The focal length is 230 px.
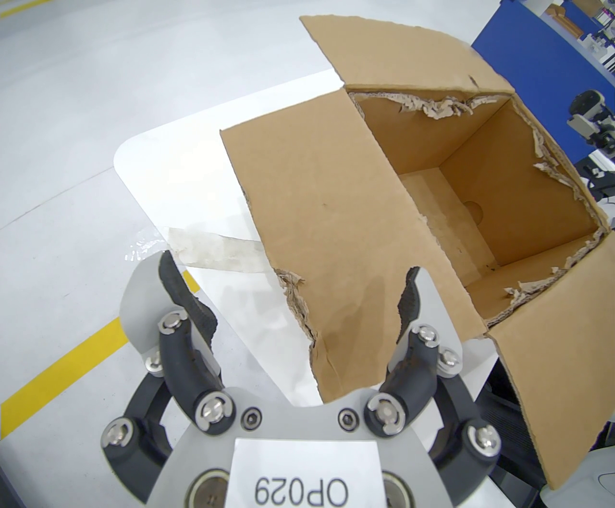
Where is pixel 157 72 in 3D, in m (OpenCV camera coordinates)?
(-0.789, -1.035, 1.204)

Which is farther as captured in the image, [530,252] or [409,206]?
[530,252]

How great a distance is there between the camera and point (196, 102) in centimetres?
118.9

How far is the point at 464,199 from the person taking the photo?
1.326ft

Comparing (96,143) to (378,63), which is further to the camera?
(96,143)

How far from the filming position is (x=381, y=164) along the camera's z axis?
0.574 ft

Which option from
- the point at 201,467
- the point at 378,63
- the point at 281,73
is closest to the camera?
the point at 201,467

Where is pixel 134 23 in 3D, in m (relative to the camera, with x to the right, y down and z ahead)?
(-1.043, -1.488, 1.301)

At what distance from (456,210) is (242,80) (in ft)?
4.792

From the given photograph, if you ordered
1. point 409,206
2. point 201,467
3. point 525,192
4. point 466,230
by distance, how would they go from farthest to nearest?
point 466,230 > point 525,192 > point 409,206 > point 201,467

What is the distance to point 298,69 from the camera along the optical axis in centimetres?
144.9

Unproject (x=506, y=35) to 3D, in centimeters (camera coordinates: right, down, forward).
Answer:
(74.6, -80.2, 71.5)

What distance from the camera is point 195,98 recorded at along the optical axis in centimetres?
119.8

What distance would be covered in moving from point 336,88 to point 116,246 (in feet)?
3.092

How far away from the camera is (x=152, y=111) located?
1115 millimetres

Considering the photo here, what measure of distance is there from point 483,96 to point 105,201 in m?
1.231

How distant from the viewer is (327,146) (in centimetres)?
18.3

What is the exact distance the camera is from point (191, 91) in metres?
1.207

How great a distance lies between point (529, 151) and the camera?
30.0 centimetres

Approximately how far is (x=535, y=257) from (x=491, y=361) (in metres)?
0.164

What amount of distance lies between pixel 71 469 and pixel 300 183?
1.099 meters

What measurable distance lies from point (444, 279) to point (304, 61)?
6.263ft

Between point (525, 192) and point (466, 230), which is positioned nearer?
point (525, 192)
